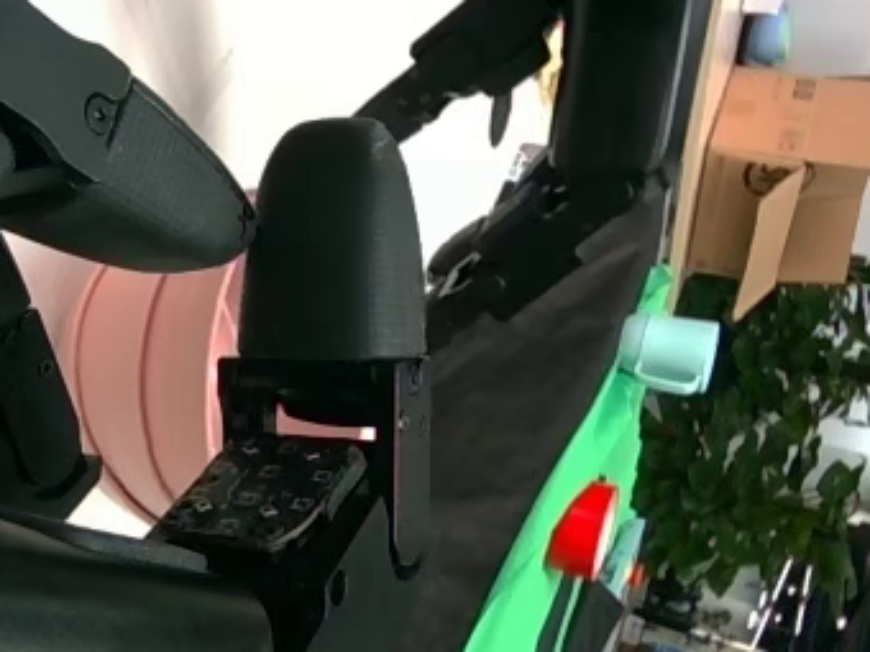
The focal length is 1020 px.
<question>Camera distance of the cardboard box?
A. 1.26m
B. 4.65m
C. 3.01m
D. 1.94m</question>
<answer>D.</answer>
<question>Checking: how far is the green mug located at (671, 351) from the cardboard box located at (794, 147)?
A. 1.13m
B. 2.13m</question>
<answer>A.</answer>
<question>Would a 0.05m slot accommodate the green mug widthwise?
A. No
B. Yes</question>
<answer>A.</answer>
<question>What's the z-distance of the green mug from the camera?
A. 1.07m
B. 2.57m
C. 1.65m</question>
<answer>A.</answer>
